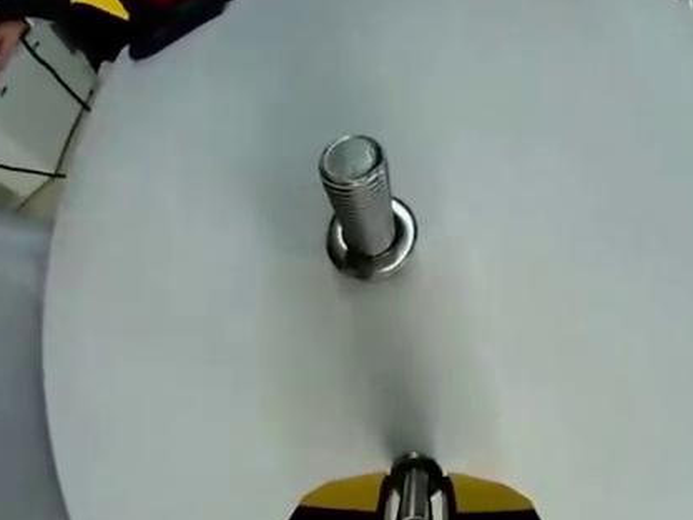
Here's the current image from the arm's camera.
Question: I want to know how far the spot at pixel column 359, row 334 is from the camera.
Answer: ~145mm

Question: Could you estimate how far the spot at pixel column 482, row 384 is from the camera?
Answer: ~129mm

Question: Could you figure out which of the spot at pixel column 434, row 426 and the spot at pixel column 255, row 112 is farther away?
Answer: the spot at pixel column 255, row 112

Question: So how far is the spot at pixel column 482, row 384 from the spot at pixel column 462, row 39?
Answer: ~227mm

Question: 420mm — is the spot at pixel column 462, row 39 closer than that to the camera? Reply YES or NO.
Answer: YES

